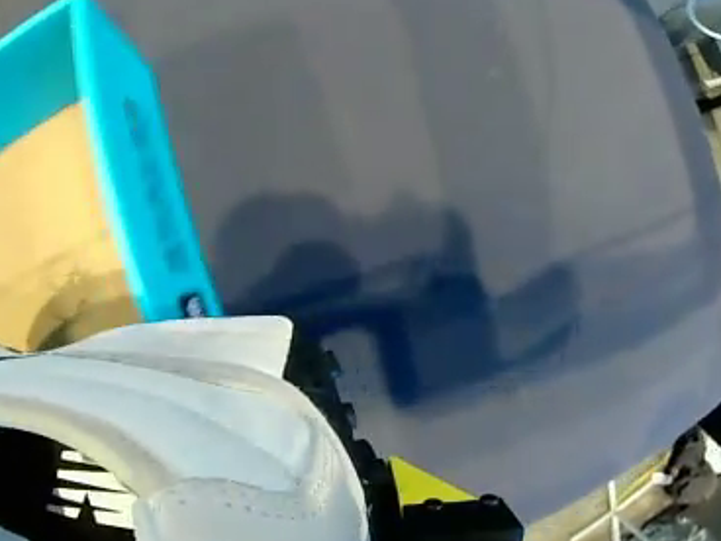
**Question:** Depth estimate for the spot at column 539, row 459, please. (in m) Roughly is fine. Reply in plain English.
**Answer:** The range from the camera to the spot at column 539, row 459 is 0.38 meters.

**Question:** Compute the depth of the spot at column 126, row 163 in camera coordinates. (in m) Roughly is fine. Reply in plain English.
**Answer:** The camera's distance to the spot at column 126, row 163 comes out to 0.22 meters.

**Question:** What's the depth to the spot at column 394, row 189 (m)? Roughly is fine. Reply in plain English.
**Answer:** Seen from the camera, the spot at column 394, row 189 lies at a depth of 0.36 meters.

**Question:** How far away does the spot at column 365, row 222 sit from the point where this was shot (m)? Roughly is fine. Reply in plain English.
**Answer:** The estimated depth of the spot at column 365, row 222 from the camera is 0.35 meters.

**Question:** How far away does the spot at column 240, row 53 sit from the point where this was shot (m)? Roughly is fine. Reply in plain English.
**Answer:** From the lens, the spot at column 240, row 53 is about 0.34 meters away.

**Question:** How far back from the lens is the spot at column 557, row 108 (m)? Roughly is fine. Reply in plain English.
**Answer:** The distance between the lens and the spot at column 557, row 108 is 0.37 meters.

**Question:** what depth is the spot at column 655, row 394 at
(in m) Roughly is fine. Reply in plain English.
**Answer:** The estimated depth of the spot at column 655, row 394 from the camera is 0.40 meters.

